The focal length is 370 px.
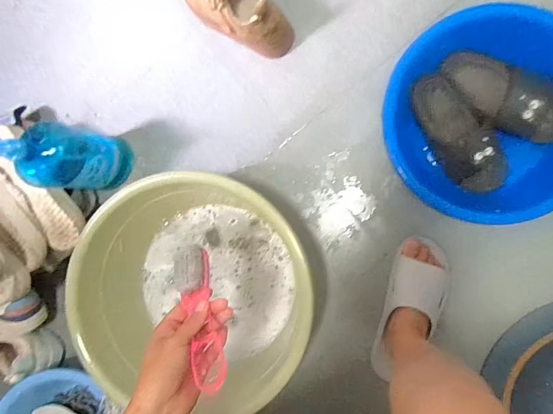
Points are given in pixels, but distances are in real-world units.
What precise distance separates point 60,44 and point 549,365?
116.9 cm

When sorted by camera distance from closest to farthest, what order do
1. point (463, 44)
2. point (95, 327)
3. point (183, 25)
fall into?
1. point (463, 44)
2. point (95, 327)
3. point (183, 25)

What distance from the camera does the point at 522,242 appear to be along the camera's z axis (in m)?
0.63

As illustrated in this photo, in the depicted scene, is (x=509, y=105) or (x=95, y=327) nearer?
(x=509, y=105)

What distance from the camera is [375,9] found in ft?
2.24

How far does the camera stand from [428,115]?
623mm

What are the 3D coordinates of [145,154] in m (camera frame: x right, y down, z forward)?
(-0.260, -0.106, 0.779)

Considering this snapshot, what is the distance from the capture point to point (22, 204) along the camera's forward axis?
694 mm

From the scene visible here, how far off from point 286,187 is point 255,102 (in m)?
0.18

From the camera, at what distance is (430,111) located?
0.62 meters

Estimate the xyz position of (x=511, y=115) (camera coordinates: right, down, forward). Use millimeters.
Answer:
(403, -156, 587)

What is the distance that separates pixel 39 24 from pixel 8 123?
0.25 metres

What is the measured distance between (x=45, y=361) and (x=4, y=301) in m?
0.17

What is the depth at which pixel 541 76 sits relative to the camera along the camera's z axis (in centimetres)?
55.0

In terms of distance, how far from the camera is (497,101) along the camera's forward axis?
59.0 cm

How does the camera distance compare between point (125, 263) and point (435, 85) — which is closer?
point (435, 85)

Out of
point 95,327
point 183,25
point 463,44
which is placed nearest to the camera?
point 463,44

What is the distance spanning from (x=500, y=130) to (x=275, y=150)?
41.2 cm

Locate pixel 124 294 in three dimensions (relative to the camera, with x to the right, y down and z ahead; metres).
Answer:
(-0.276, 0.162, 0.713)

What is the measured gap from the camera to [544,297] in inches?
24.13

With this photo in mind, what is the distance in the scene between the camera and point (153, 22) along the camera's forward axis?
79.0 cm

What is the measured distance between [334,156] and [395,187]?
13.1cm

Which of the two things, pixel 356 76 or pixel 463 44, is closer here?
pixel 463 44
